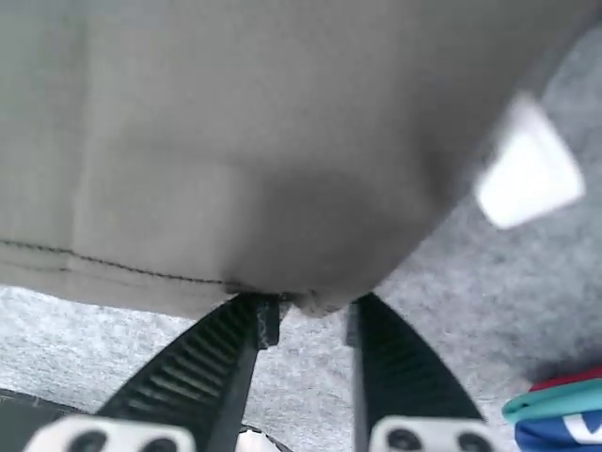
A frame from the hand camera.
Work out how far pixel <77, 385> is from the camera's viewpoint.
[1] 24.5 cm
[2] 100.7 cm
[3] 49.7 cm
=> 1
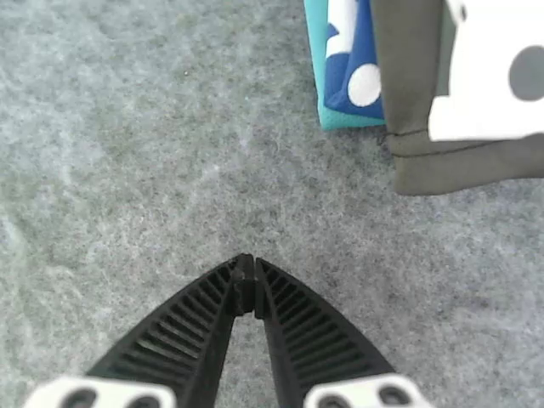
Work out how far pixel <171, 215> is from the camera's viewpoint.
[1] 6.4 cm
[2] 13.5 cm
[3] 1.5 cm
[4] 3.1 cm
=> 2
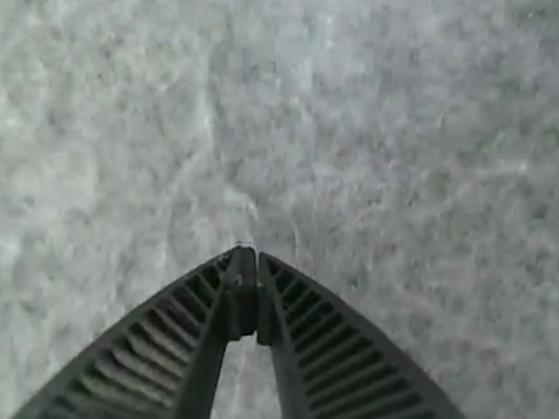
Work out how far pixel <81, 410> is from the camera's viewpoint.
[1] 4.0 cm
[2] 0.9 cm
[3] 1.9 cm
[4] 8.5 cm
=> 4
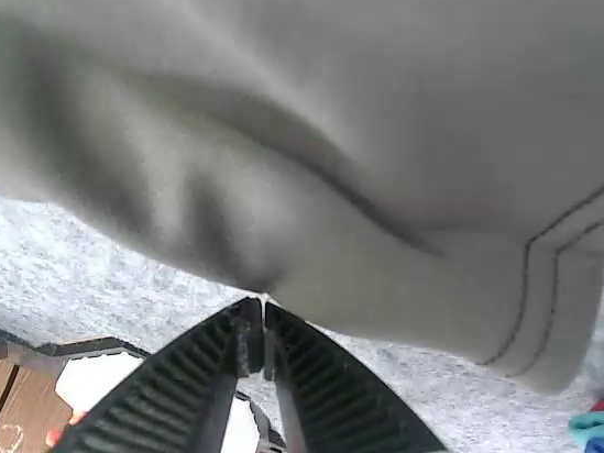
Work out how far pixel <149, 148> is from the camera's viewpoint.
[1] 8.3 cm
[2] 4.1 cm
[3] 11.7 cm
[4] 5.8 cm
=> 3
